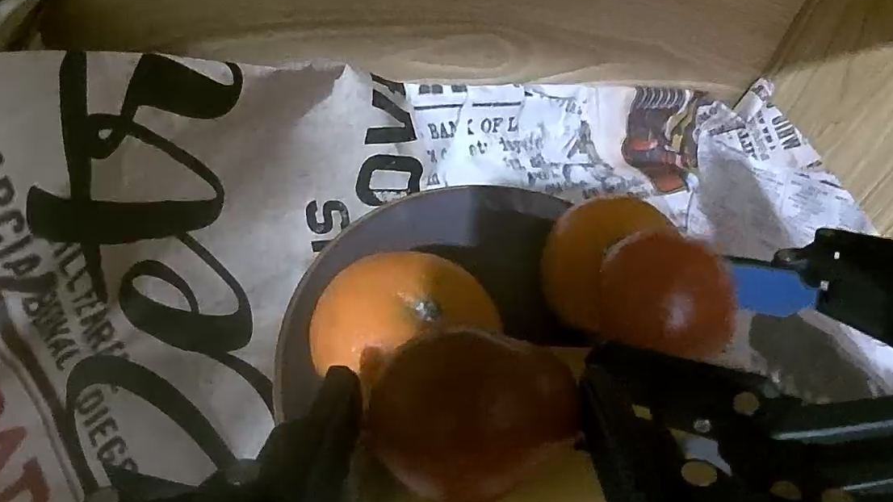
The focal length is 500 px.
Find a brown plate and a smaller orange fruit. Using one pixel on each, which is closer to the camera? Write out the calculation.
Brown plate: at (492, 230), depth ~ 23.0 cm
Smaller orange fruit: at (581, 237), depth ~ 18.7 cm
Compare the depths: 18.7 < 23.0
Closer to the camera: smaller orange fruit
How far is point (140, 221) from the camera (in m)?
0.142
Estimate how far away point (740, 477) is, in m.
0.087
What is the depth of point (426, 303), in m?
0.148
